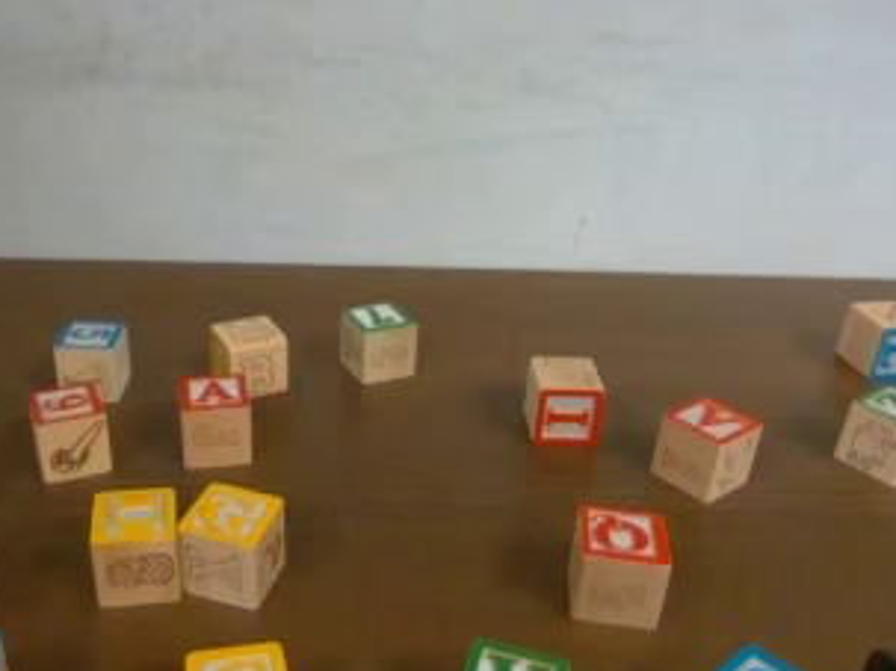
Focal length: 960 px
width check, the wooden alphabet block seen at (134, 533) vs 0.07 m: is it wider No.
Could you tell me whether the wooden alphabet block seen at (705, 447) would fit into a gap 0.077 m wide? Yes.
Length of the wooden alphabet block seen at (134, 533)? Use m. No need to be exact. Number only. 0.04
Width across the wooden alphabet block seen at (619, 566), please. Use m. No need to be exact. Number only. 0.03
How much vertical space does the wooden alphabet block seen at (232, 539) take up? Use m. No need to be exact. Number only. 0.03
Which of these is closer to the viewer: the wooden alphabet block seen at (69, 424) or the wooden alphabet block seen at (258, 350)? wooden alphabet block seen at (69, 424)
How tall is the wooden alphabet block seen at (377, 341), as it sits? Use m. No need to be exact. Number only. 0.03
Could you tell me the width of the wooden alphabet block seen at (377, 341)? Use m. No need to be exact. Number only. 0.04
